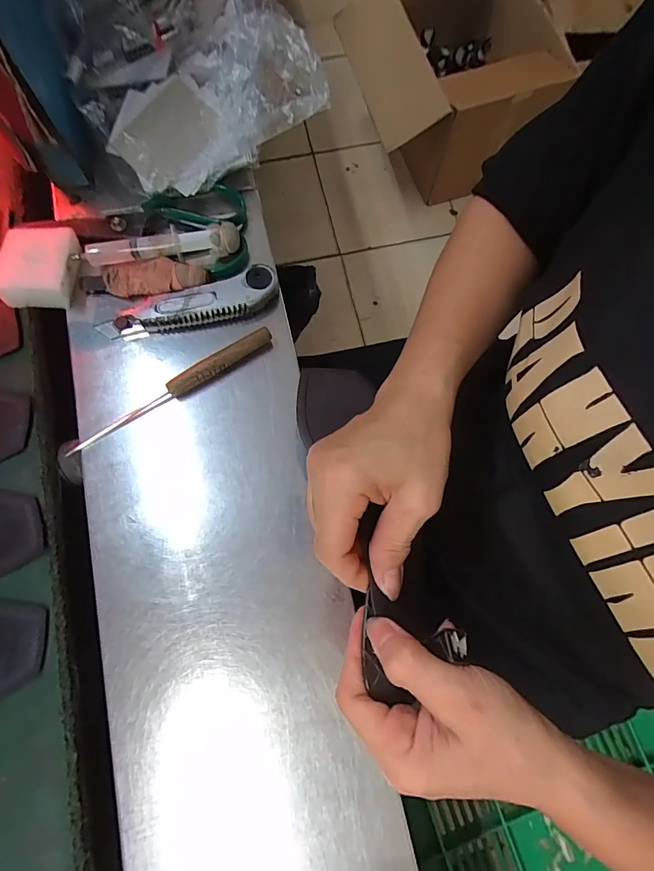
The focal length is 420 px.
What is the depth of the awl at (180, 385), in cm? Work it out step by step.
Edges: (64, 454), (270, 333)
Physical size across the view ≈ 20.8 cm
Size in pixels = √((270 − 64)² + (454 − 333)²) = 239 px
Distance = focal length × physical size ÷ size in pixels = 420 × 20.8 ÷ 239 = 36.6 cm
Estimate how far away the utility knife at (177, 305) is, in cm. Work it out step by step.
Edges: (98, 331), (277, 275)
Physical size across the view ≈ 16.9 cm
Size in pixels = √((277 − 98)² + (331 − 275)²) = 188 px
Distance = focal length × physical size ÷ size in pixels = 420 × 16.9 ÷ 188 = 37.8 cm
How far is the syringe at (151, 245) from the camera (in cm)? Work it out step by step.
Edges: (87, 262), (240, 238)
Physical size across the view ≈ 14.3 cm
Size in pixels = √((240 − 87)² + (262 − 238)²) = 155 px
Distance = focal length × physical size ÷ size in pixels = 420 × 14.3 ÷ 155 = 38.7 cm
